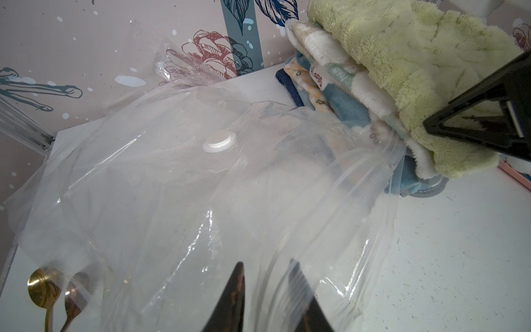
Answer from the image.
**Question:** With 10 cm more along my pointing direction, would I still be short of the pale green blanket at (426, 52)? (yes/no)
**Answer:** Yes.

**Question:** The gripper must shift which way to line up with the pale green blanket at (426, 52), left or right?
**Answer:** Right.

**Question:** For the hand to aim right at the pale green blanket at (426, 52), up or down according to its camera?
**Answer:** Up.

